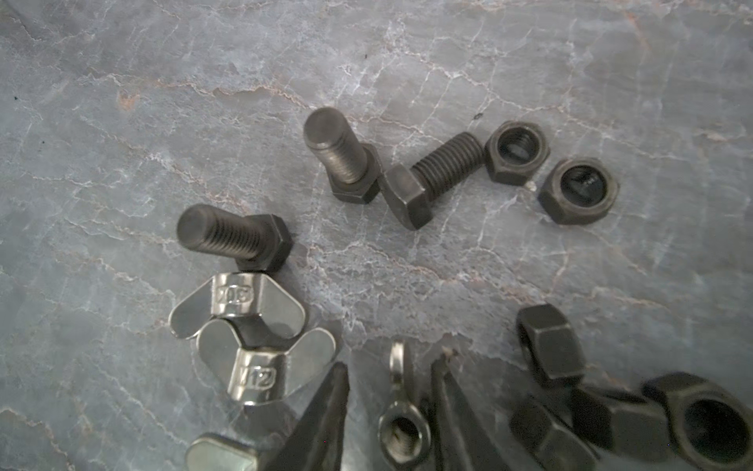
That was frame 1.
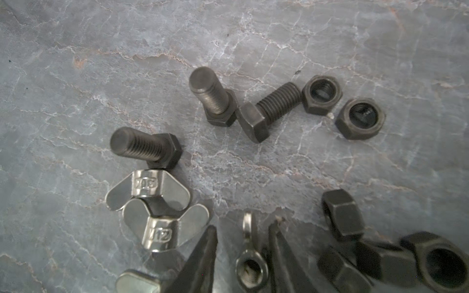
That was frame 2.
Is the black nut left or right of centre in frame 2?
right
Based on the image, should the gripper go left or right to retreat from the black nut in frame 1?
left
